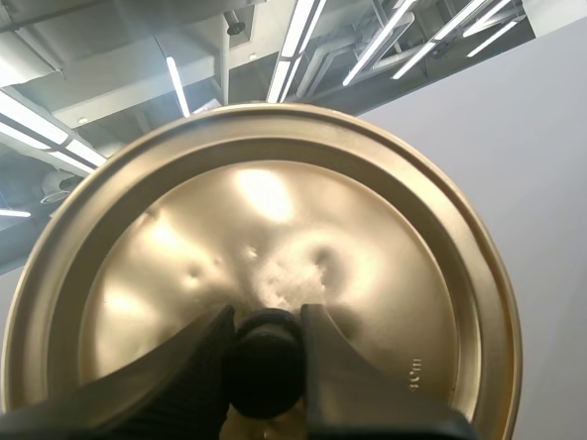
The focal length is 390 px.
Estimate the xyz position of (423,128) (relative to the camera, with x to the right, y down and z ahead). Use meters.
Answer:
(0.167, -0.118, 0.489)

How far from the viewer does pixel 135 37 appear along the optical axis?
2635 millimetres

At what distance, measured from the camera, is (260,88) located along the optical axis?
4272 millimetres

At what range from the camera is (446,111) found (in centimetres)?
49.4

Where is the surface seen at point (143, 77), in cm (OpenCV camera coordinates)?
(-120.2, -114.1, 313.8)

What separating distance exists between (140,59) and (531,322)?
310.5 centimetres

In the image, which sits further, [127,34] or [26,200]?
[26,200]

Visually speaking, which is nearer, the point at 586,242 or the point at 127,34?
the point at 586,242

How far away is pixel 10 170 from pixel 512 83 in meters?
4.09

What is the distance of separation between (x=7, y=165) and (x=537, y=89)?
4117mm

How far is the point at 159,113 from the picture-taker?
3.90 meters

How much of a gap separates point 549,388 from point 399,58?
4.81 m

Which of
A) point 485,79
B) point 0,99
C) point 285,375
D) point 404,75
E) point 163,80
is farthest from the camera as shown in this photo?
point 404,75

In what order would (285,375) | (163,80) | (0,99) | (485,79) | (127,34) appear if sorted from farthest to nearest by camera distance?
(163,80) > (127,34) > (0,99) > (485,79) > (285,375)

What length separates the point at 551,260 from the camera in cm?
51.4

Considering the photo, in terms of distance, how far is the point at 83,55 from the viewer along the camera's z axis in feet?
8.79

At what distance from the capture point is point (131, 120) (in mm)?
3858

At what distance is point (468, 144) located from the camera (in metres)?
0.50

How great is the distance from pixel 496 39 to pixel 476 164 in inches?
195.07

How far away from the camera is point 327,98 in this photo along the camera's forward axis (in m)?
4.94

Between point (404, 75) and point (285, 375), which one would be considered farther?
point (404, 75)

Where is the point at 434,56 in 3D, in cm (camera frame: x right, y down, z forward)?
(176.9, -204.4, 475.5)

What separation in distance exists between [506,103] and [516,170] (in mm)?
93
